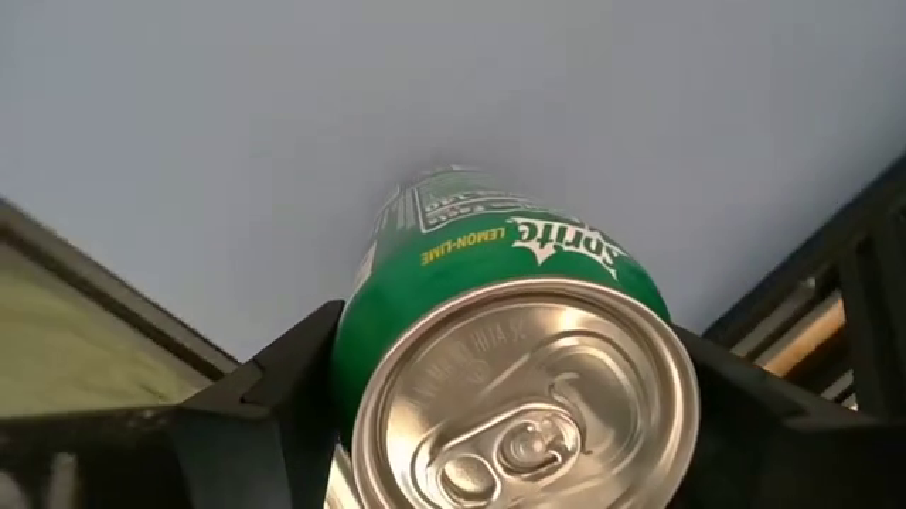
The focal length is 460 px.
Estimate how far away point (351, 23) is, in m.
0.134
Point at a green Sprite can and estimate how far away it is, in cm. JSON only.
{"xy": [514, 375], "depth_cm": 6.9}
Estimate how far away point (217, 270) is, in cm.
14.8
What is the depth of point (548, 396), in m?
0.069
